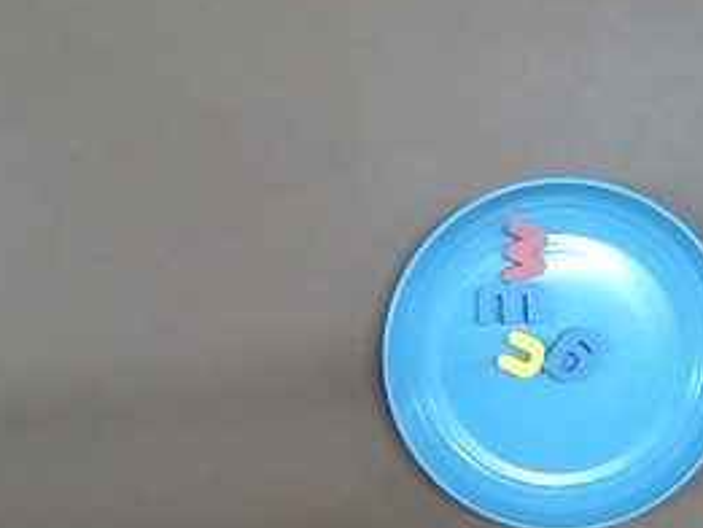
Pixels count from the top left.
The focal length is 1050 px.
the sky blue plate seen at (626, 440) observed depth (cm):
57.5
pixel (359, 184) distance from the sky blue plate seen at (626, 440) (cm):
20.8
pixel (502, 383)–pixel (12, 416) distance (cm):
27.9
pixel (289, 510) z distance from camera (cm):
61.0
